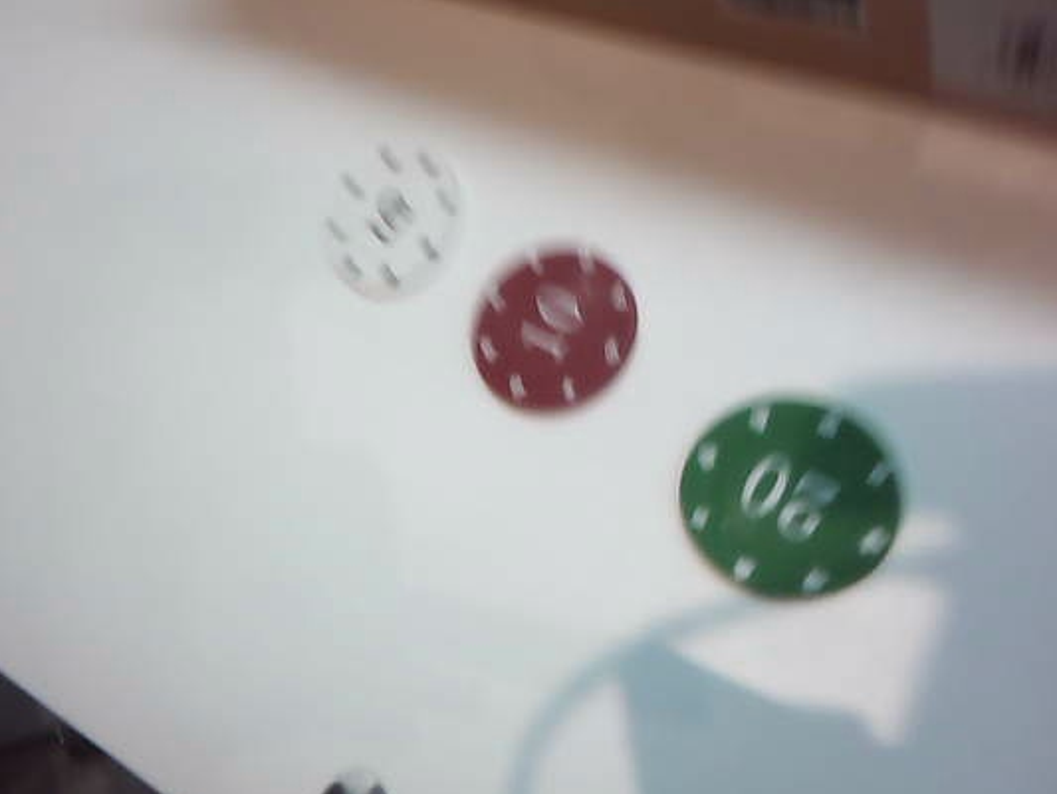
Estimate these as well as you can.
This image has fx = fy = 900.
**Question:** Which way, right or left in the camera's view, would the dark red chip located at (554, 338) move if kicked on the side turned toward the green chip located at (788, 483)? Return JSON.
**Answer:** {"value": "left"}

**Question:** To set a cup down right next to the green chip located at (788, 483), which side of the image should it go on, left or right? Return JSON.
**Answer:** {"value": "right"}

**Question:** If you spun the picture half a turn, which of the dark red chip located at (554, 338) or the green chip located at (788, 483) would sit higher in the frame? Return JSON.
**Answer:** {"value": "the green chip"}

